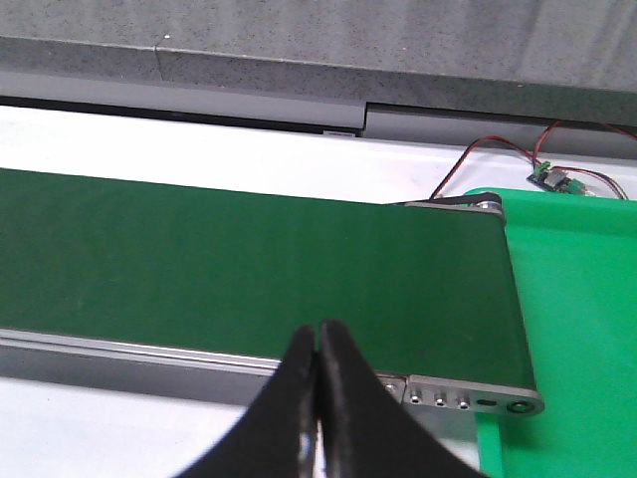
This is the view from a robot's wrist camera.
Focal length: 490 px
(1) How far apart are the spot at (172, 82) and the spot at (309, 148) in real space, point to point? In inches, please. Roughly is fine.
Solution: 7 inches
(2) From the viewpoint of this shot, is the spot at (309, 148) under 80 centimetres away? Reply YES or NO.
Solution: YES
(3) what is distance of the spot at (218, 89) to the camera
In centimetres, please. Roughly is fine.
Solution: 56 centimetres
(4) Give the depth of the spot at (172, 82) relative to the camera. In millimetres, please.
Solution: 543 millimetres
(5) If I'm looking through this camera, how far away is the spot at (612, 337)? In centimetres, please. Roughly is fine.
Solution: 40 centimetres
